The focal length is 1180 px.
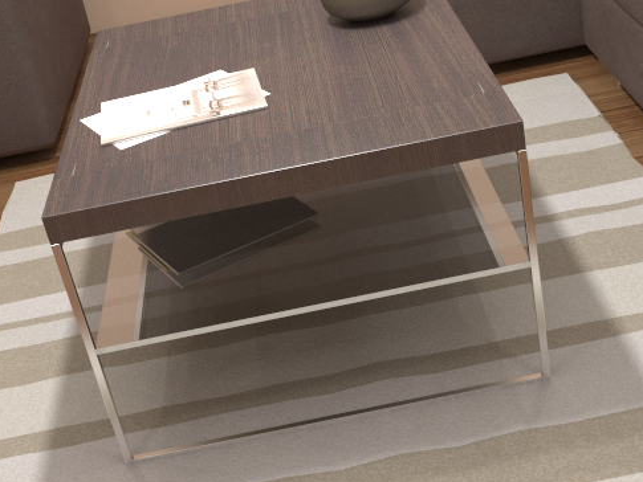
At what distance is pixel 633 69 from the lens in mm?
3254

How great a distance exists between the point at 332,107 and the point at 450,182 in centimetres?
41

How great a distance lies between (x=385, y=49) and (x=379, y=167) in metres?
0.53

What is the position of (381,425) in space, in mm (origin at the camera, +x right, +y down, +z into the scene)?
(116, 360, 2274)

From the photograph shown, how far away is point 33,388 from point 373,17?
3.70 ft

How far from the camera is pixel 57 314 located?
2.92 m

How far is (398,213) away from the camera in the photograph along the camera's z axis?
2469 mm

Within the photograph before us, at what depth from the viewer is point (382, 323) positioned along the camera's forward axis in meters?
2.59

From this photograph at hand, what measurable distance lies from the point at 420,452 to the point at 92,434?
0.71m

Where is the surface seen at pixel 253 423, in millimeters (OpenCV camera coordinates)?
(-136, 367, 2357)

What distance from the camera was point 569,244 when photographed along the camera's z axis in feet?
9.05

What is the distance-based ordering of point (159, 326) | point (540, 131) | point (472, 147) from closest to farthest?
point (472, 147) → point (159, 326) → point (540, 131)

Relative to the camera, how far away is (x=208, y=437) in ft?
7.70

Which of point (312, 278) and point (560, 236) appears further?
point (560, 236)

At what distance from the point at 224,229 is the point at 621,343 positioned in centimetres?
86

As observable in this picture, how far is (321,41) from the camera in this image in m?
2.64

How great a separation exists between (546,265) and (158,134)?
0.95 m

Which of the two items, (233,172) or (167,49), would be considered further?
(167,49)

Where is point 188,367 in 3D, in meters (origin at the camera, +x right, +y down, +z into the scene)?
(-0.29, 0.28, 2.59)

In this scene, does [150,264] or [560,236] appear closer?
[150,264]

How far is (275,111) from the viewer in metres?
2.31

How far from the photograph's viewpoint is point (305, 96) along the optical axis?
2353 millimetres

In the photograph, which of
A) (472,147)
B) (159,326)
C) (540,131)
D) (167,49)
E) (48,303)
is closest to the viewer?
(472,147)
